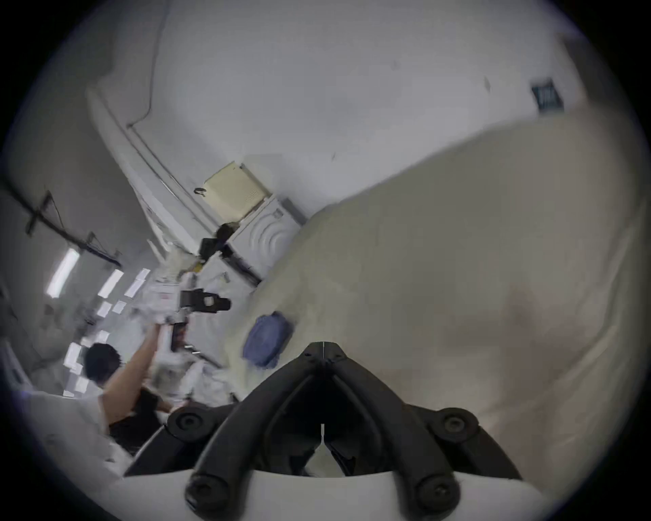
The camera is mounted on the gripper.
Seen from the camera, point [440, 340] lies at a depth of 24 centimetres.
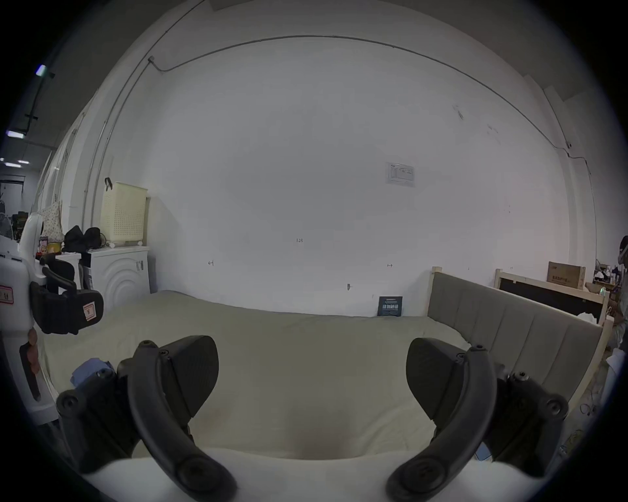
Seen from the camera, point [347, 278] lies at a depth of 118 centimetres.
